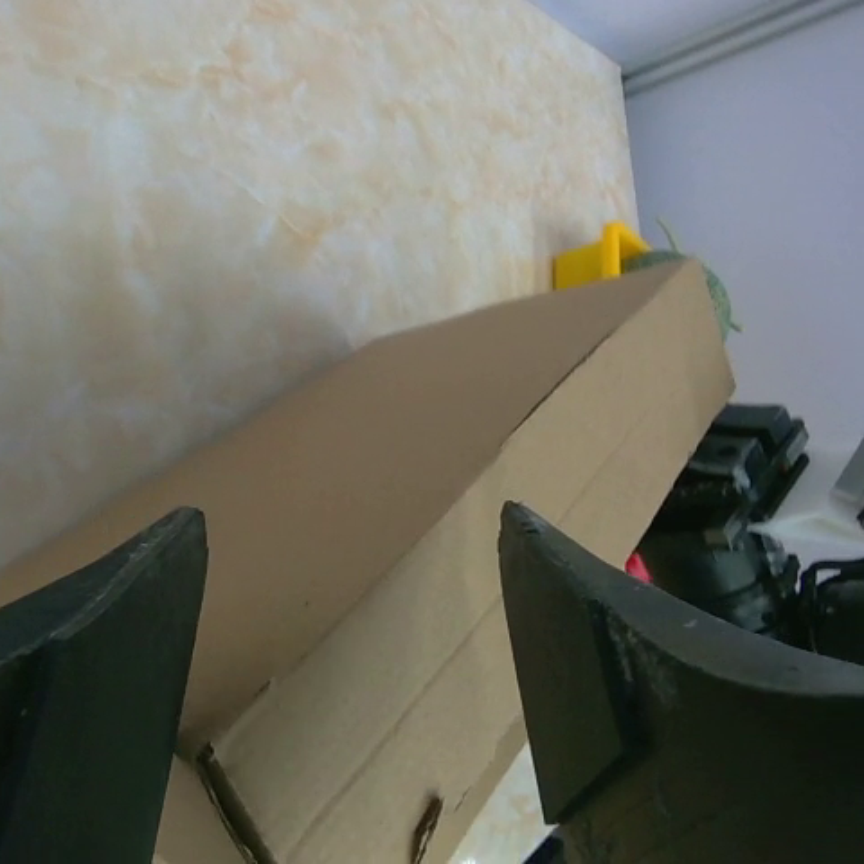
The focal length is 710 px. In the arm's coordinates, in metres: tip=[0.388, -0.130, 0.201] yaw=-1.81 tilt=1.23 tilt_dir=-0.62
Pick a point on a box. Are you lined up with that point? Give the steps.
Box: pixel (355, 710)
Where the gripper would land, going straight down: (16, 545)
Error right in the picture ≈ -0.002 m
Error up in the picture ≈ -0.037 m
Picture right, in the arm's axes = (cos(yaw), sin(yaw)) = (cos(-1.81), sin(-1.81)) = (-0.237, -0.972)
Picture up, in the arm's axes = (-sin(yaw), cos(yaw)) = (0.972, -0.237)
Move = error right * picture right + error up * picture up = -0.002 * (-0.237, -0.972) + (-0.037) * (0.972, -0.237) = (-0.035, 0.011) m
New position = tip + move = (0.388, -0.130) + (-0.035, 0.011) = (0.353, -0.119) m
Length of the move = sqrt((-0.035)^2 + 0.011^2) = 0.037 m
Lined up (within 0.02 m)? 0.037 >= 0.02, so no
